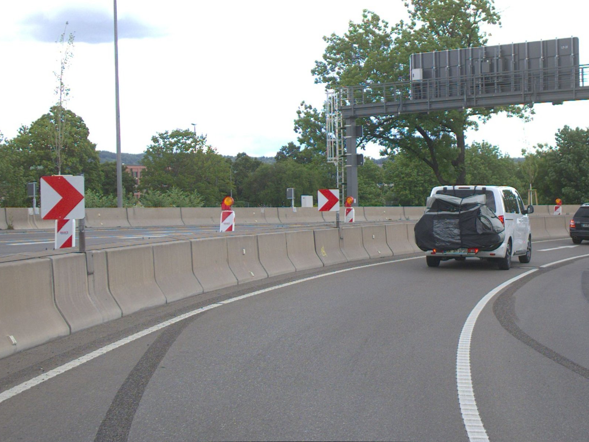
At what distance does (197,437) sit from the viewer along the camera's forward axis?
816 cm

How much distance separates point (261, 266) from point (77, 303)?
8945mm

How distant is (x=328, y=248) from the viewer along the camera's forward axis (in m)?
27.4

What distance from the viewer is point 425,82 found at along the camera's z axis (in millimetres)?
62108

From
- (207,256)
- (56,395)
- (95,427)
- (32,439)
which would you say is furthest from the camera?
(207,256)

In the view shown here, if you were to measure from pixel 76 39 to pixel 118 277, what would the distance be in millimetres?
34052

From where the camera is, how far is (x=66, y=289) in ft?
45.2

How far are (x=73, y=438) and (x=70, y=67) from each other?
4128cm

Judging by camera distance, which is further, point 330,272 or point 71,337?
point 330,272

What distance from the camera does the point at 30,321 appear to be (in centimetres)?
1228

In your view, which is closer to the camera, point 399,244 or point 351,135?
point 399,244

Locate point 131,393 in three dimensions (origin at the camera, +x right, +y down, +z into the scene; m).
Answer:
(-1.27, 1.34, 9.86)

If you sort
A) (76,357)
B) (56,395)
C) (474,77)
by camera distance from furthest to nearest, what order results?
(474,77), (76,357), (56,395)

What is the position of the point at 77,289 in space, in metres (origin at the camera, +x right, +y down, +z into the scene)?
(-2.45, 0.77, 14.29)

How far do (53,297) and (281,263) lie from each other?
10.8m

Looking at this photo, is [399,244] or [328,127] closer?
[399,244]

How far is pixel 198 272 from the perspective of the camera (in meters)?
19.2

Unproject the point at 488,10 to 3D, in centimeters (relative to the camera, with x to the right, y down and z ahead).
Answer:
(1178, -1272, 7661)

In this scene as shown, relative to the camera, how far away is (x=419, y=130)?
74.6 meters

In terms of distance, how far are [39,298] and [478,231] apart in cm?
1485

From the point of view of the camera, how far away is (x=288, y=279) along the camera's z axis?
23371 millimetres

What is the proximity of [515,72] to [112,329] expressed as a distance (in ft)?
155

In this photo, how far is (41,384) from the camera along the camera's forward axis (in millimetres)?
10186
